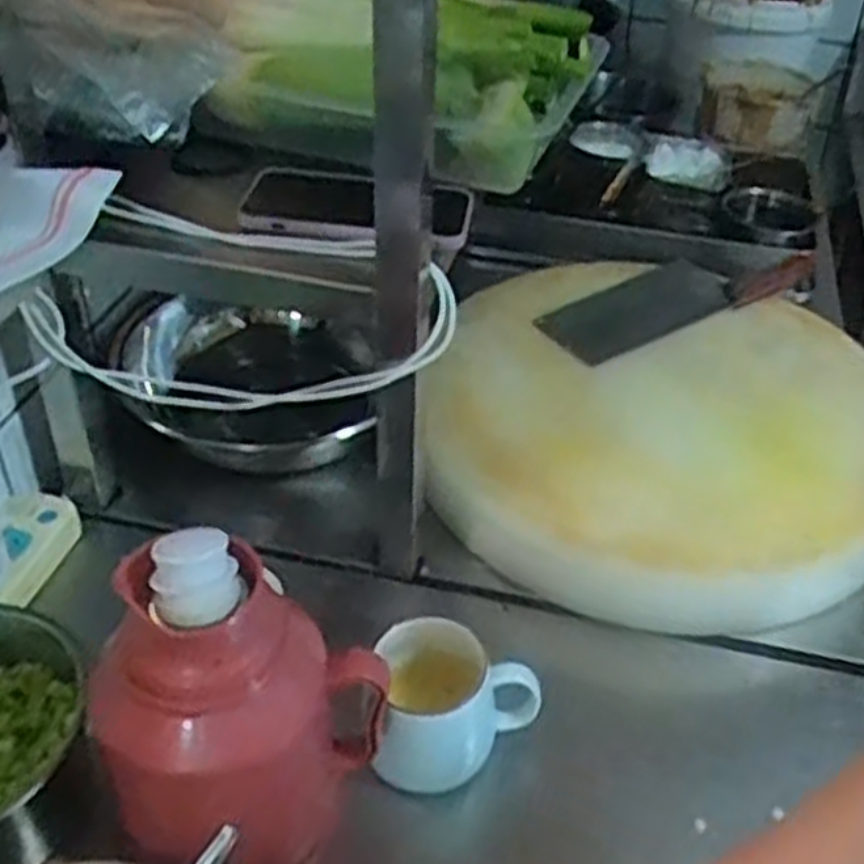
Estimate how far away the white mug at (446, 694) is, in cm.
67.0
